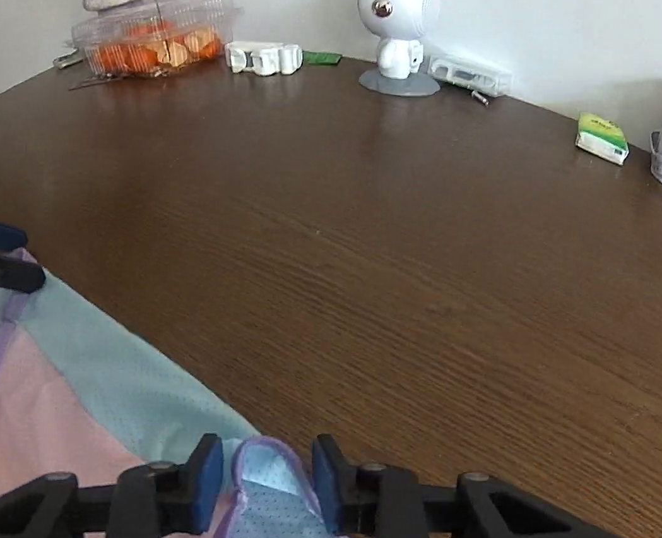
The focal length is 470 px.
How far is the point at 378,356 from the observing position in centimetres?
21.2

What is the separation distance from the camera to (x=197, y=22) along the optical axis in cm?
53.9

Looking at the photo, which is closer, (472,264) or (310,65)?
(472,264)

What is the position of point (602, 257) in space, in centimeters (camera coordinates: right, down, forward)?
(17.7, -1.3, 27.0)

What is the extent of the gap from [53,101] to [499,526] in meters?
0.698

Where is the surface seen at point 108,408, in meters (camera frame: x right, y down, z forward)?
(-0.096, 0.059, 0.180)

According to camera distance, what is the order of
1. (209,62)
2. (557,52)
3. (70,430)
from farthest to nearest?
(209,62)
(557,52)
(70,430)

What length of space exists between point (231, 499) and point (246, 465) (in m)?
0.014

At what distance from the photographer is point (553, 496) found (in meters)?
0.157

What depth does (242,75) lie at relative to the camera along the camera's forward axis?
532 millimetres

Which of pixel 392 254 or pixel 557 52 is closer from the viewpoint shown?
pixel 392 254

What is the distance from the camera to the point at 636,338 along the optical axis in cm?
21.9

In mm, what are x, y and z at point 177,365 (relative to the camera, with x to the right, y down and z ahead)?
(-68, 42, 198)

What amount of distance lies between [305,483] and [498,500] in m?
0.101

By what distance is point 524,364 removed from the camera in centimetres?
20.8

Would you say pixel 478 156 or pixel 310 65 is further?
pixel 310 65

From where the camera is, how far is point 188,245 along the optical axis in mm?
276

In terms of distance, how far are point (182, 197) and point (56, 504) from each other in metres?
0.278

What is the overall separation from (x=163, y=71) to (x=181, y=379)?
504 mm

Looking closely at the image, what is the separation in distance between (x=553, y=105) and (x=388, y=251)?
13.50 inches

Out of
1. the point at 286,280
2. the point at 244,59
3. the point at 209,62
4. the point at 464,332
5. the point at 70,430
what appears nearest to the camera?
the point at 70,430

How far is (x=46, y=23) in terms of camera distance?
1005 mm

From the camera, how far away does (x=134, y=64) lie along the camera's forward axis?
21.65 inches
